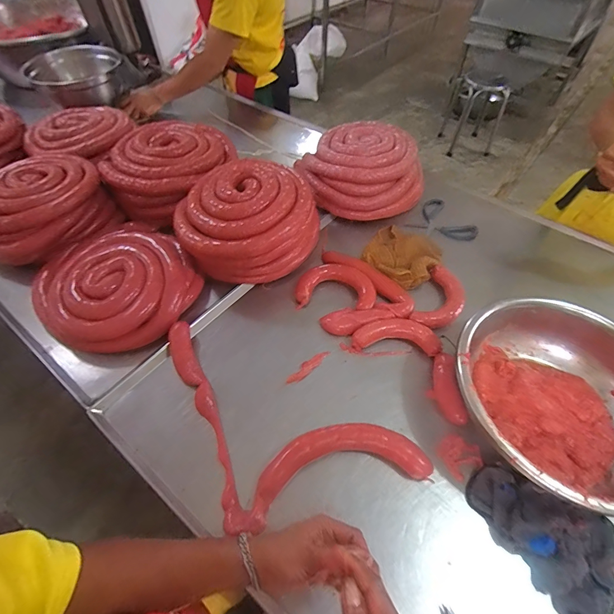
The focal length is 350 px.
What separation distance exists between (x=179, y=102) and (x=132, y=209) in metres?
0.646

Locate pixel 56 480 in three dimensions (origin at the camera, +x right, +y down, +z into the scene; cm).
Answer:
(-89.2, 61.6, 122.9)

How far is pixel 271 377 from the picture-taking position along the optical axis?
0.670 metres

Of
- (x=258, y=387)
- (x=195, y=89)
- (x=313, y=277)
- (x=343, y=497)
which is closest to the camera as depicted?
(x=343, y=497)

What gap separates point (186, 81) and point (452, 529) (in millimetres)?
1464

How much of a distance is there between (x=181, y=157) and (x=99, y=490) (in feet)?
3.934

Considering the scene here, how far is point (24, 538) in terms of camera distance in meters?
0.322

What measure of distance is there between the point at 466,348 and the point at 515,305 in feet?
0.456

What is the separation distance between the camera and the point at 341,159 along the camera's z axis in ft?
2.910

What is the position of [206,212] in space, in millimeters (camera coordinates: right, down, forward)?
(-213, -200, 728)

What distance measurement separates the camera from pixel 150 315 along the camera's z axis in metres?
0.694

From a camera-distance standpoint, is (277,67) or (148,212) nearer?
(148,212)

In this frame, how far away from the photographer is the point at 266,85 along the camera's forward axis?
51.18 inches

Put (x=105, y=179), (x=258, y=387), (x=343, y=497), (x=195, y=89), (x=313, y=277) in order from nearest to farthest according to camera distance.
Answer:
(x=343, y=497) → (x=258, y=387) → (x=313, y=277) → (x=105, y=179) → (x=195, y=89)

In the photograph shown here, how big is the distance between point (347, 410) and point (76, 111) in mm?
1145

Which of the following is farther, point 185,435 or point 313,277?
point 313,277

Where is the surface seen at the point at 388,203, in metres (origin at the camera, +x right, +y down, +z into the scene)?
(0.212, -0.268, 0.899)

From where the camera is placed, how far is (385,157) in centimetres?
87.7

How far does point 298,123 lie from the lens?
4.469ft

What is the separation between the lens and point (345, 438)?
1.850 feet

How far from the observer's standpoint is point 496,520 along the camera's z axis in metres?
0.515

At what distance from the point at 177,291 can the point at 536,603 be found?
2.525 ft

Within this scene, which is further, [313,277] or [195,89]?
[195,89]
